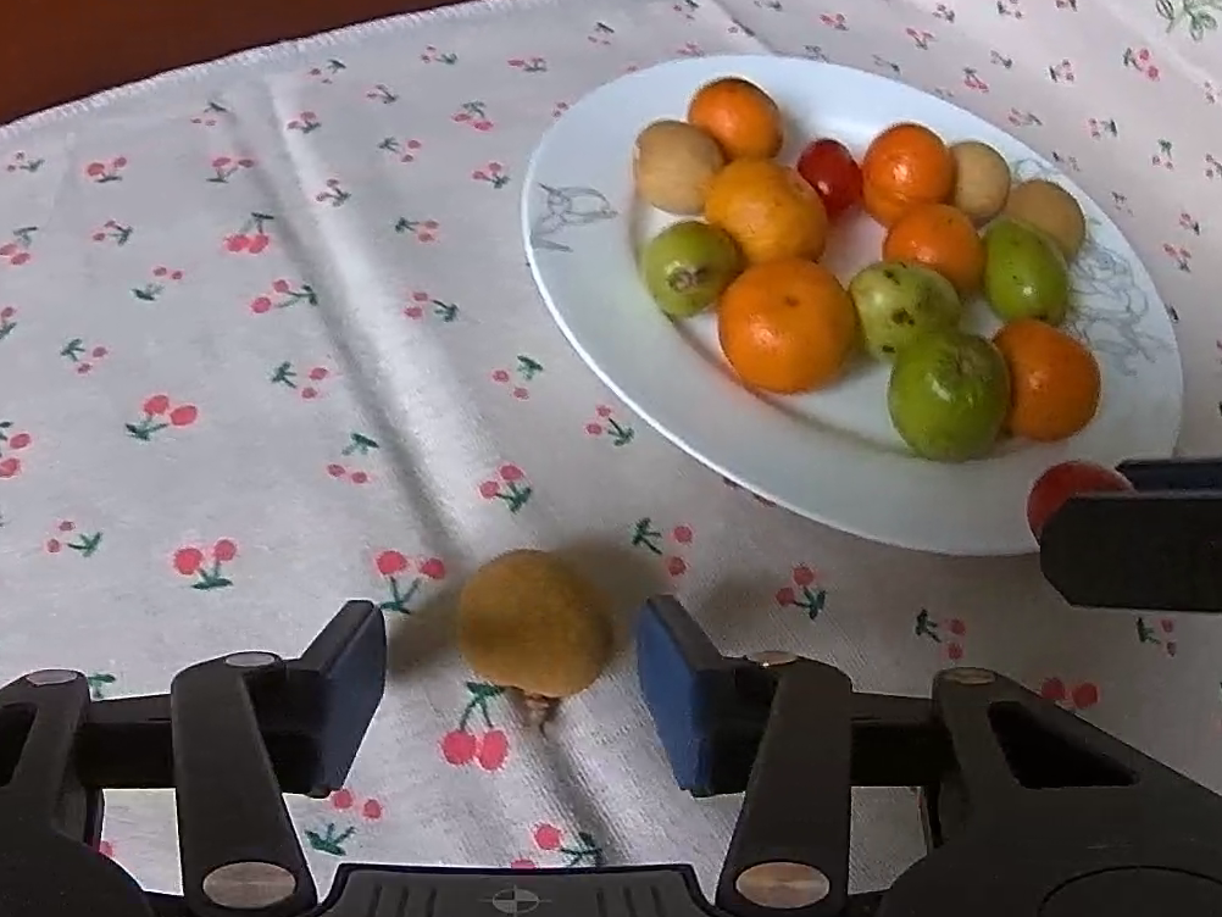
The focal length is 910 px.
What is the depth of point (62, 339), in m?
0.22
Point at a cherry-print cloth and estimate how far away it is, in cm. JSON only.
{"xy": [28, 350], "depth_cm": 21.9}
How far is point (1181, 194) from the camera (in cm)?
29.9
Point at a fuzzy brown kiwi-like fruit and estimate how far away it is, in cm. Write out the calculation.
Pixel: (537, 624)
Opposite edges: (477, 570), (592, 684)
Apparent size = √((592 - 477)² + (684 - 570)²) = 162 px
Actual size ≈ 2.9 cm
Depth = focal length × actual size / apparent size = 910 × 2.9 / 162 = 16.3 cm
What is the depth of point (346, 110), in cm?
29.0
